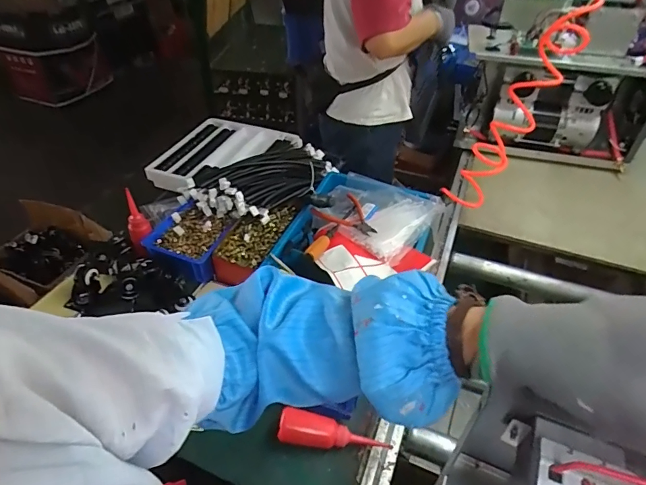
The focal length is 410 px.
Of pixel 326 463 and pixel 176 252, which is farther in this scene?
pixel 176 252

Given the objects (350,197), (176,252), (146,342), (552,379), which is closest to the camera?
(552,379)

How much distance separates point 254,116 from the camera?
230.6 cm

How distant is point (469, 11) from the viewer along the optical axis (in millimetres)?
1783

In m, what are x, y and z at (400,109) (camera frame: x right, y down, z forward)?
(0.216, -0.371, 1.158)

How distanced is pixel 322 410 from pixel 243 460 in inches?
5.30

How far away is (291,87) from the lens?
222.8 centimetres

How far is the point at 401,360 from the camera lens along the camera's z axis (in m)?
0.253

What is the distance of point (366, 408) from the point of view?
0.667m

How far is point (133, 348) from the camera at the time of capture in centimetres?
23.8

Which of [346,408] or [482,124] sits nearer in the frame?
[346,408]

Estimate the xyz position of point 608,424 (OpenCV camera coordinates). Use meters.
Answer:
(0.142, 0.090, 0.206)

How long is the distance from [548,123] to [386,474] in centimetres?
108.8

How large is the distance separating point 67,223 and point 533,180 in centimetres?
176.2

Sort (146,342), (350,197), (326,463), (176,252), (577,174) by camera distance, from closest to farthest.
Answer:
(146,342)
(326,463)
(176,252)
(350,197)
(577,174)

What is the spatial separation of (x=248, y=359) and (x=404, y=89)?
1.008 metres

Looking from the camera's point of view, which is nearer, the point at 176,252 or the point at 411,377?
the point at 411,377

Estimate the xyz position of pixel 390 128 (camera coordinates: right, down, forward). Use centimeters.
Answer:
(19.5, -33.0, 119.8)

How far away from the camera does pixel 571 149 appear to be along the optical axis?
1246 mm

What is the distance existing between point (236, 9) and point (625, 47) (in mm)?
1647

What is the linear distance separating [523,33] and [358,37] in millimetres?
520

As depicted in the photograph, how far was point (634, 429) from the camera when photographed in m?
0.201

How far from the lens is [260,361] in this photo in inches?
11.39
